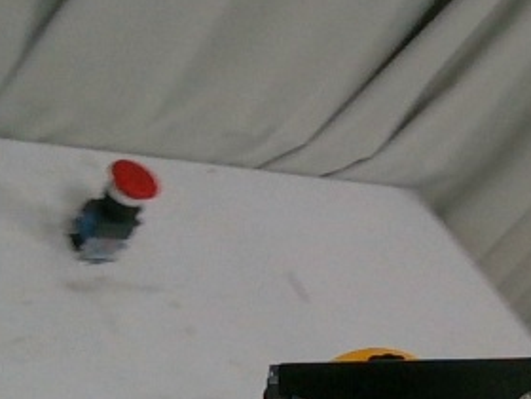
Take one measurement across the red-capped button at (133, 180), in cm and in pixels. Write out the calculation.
Physical span ≈ 3.7 cm
Endpoints: (112, 164), (154, 197)
Span in the image = √((154 - 112)² + (197 - 164)²) = 53 px
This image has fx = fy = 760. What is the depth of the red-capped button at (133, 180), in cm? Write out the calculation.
Depth = focal length × physical span / span in the image = 760 × 3.7 / 53 = 53.1 cm
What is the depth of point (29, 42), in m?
0.521
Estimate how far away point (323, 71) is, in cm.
70.5
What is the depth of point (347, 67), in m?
0.716
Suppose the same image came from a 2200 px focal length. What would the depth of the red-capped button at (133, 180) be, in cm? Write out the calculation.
Depth = focal length × physical span / span in the image = 2200 × 3.7 / 53 = 153.6 cm
